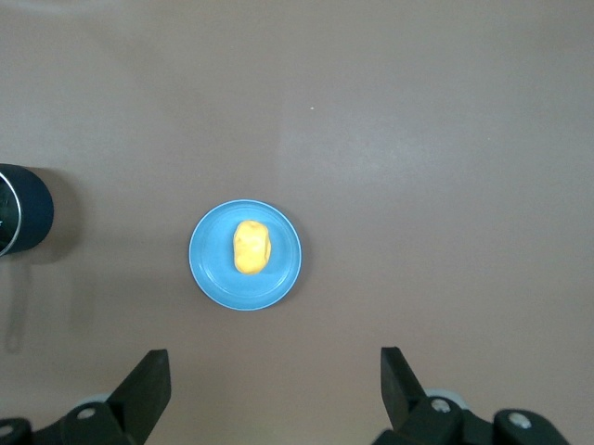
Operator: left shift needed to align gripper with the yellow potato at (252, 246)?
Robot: yep
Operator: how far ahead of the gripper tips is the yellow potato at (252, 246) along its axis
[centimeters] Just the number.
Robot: 43.9
